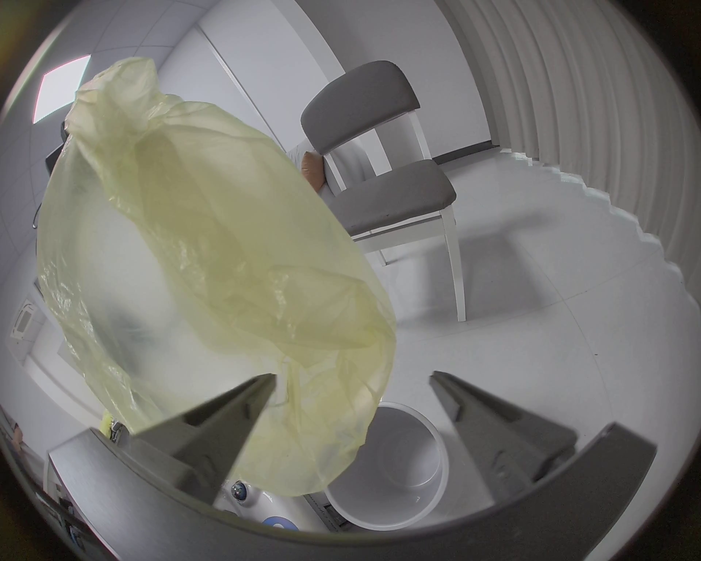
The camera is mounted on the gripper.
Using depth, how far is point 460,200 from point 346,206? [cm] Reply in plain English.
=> ~94.5 cm
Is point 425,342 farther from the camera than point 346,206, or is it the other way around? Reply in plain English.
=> The farther one is point 425,342.
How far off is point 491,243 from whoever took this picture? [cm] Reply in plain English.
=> Roughly 70.8 cm.
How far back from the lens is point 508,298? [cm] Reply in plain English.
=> About 52.0 cm from the camera.
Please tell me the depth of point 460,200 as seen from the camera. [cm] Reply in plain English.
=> Approximately 103.8 cm.
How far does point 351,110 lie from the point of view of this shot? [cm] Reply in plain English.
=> About 48.4 cm from the camera.
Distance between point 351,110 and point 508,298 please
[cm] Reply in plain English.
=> Somewhere around 81.2 cm.
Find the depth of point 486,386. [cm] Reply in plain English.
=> Looks like 39.6 cm.
